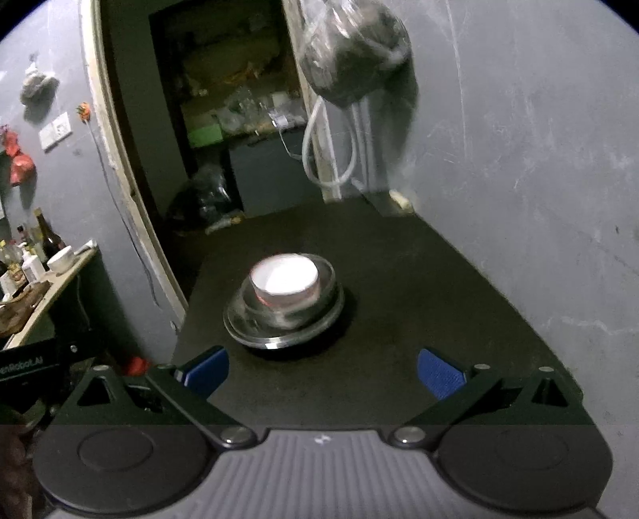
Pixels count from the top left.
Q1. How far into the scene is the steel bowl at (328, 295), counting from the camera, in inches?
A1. 14.2in

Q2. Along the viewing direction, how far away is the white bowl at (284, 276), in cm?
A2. 37.2cm

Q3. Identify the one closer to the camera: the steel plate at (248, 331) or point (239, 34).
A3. The steel plate at (248, 331)

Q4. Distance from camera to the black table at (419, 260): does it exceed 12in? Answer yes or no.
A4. Yes

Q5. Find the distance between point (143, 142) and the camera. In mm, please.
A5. 1543mm

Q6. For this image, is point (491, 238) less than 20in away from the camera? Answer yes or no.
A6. Yes

